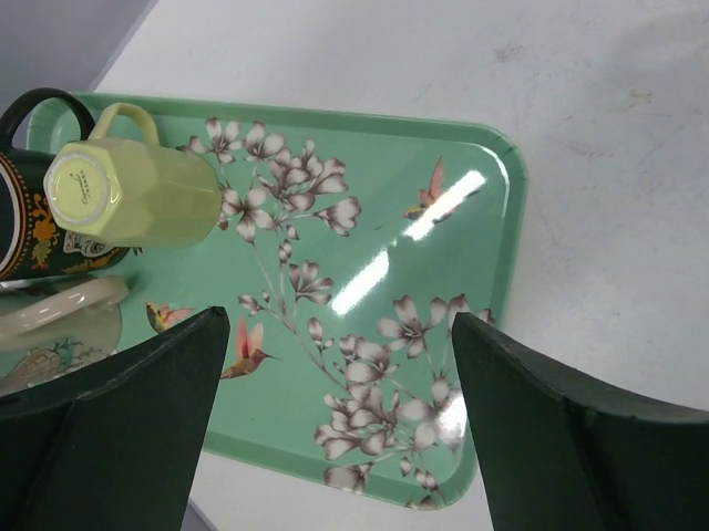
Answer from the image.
**Question:** To slide the black handle to the nearest side edge of the photo, which way should it move, right or left?
**Answer:** left

**Question:** For a narrow frame that holds only half the photo, left or right, which half should go in so the mug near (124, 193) is included?
**Answer:** left

**Question:** Starting from the middle of the photo, should the arm slide right or left to avoid the mug?
**Answer:** right

**Question:** If a curtain were drawn across the photo starting from the left edge, would the black handle be hidden before the centre is?
**Answer:** yes

**Question:** In standard image coordinates, where y grows downward, which of the black handle or the mug has the smaller y value?
**Answer:** the black handle

**Question:** With y measured upward from the image's bottom edge, is the y of the black handle greater than the y of the mug?
**Answer:** yes

